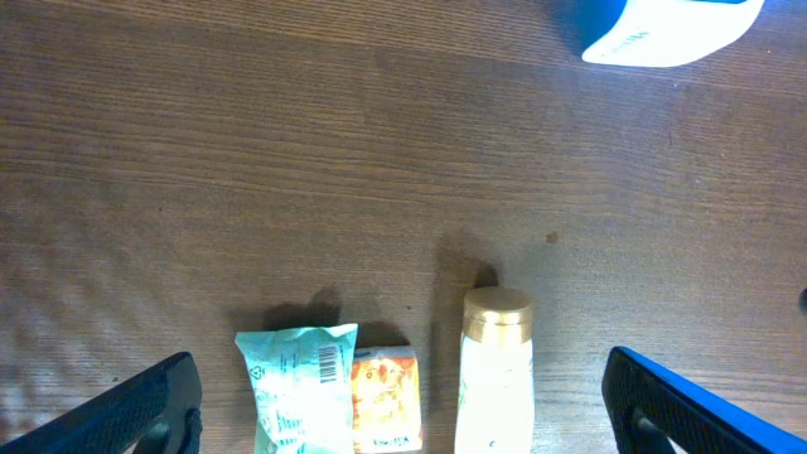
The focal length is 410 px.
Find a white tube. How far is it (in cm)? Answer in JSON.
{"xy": [496, 371], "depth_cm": 25.5}
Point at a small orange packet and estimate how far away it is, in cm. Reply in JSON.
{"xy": [383, 402], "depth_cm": 28.9}
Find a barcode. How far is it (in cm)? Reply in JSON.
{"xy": [330, 363], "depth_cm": 27.4}
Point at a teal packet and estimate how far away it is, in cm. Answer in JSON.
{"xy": [299, 386], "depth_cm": 27.0}
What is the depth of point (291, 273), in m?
0.294
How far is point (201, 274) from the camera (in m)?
0.285
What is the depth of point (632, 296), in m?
0.338
